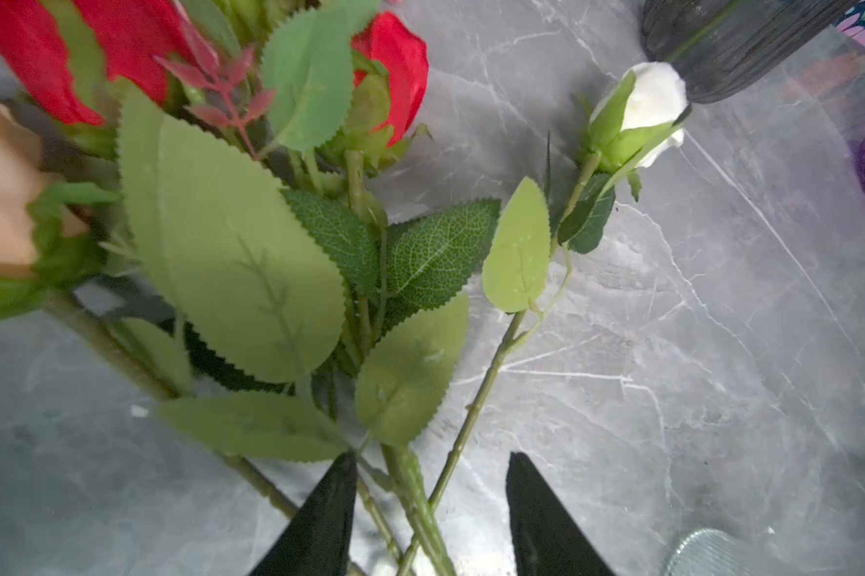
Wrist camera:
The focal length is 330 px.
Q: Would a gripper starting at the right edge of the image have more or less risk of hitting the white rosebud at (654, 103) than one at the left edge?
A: More
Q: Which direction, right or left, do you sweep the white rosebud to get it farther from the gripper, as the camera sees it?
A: Right
